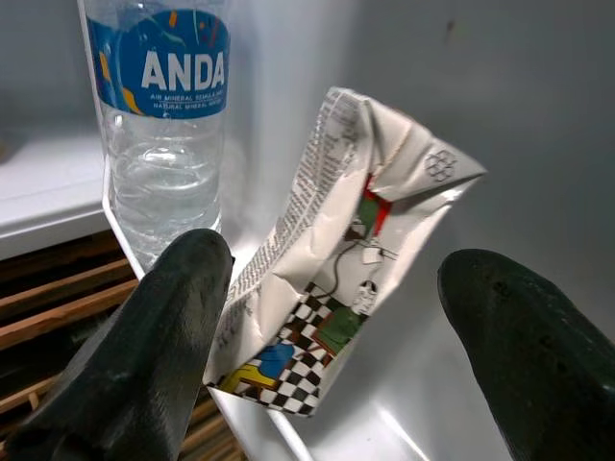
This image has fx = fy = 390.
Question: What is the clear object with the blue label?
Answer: It is a plastic water bottle.

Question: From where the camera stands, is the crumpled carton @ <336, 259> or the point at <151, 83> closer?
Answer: The crumpled carton @ <336, 259>

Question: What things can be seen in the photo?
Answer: A water bottle, a crumpled printed carton, wooden slats, a white surface and two dark gripper fingers.

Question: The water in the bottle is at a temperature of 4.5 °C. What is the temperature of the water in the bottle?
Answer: 4.5 °C

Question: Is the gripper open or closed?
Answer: Open.

